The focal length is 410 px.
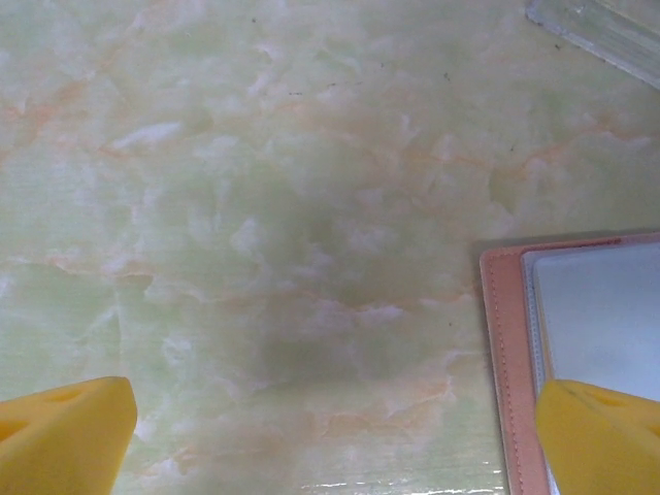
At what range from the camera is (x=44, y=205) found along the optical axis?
0.170 m

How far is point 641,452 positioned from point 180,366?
0.485 feet

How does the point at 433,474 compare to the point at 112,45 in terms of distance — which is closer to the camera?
the point at 433,474

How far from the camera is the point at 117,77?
0.178m

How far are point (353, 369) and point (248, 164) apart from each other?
0.315ft

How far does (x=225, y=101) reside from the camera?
17.7cm

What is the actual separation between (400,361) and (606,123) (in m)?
0.139

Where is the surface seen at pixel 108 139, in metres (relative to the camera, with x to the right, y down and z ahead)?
(-0.096, -0.047, 0.174)

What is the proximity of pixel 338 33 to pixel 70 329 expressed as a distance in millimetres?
171

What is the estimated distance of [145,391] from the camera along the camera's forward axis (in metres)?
0.160

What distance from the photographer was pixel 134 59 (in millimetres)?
179

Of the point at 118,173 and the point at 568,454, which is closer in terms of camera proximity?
the point at 568,454

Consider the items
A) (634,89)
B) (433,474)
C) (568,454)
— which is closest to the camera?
(568,454)

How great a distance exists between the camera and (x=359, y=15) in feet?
0.601

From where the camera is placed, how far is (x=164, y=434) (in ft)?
0.519

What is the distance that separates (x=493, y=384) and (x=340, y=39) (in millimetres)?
162

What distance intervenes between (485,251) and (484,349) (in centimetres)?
4.0

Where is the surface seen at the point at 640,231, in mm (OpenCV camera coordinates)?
(132, -7, 171)

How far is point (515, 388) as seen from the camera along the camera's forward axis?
0.531ft

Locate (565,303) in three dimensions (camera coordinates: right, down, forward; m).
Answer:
(0.097, 0.023, 0.166)

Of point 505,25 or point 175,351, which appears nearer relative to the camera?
point 175,351

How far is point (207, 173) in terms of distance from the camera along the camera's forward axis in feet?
0.566

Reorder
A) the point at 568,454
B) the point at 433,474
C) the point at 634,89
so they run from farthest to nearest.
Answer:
the point at 634,89 > the point at 433,474 > the point at 568,454
